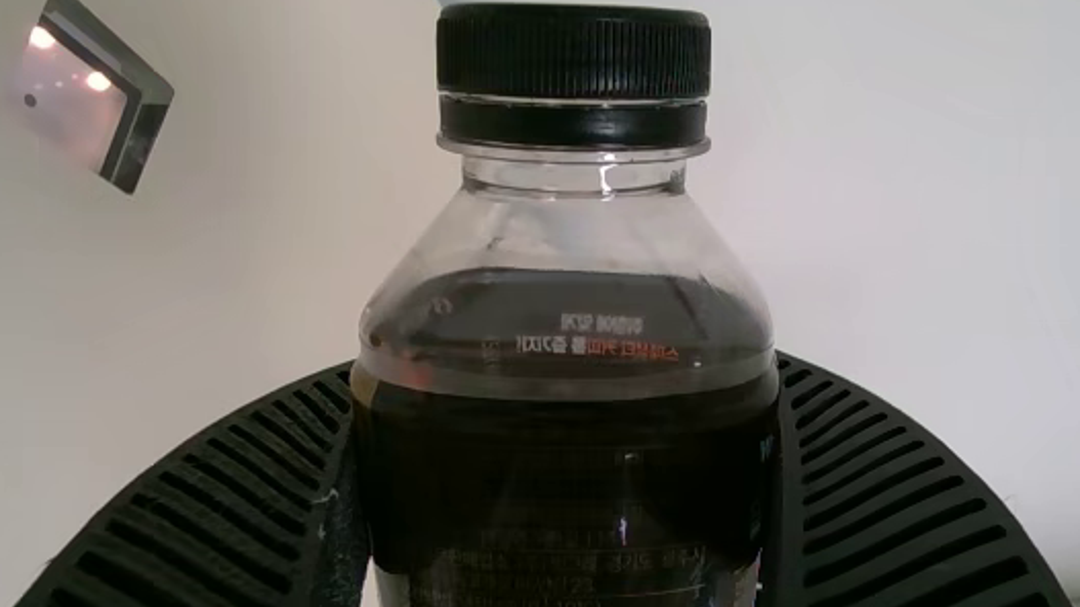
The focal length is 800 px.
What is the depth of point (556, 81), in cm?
9.6
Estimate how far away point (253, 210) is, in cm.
39.8
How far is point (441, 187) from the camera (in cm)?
59.0
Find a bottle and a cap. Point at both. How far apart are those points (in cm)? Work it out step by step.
Bottle: at (564, 372), depth ≈ 9.5 cm
Cap: at (533, 74), depth ≈ 9.6 cm
Difference in the image plane ≈ 3.6 cm
Depth difference = 9.6 − 9.5 = 0.1 cm
Straight-line distance = √(difference in the image plane² + depth difference²) = √(3.6² + 0.1²) = 3.6 cm
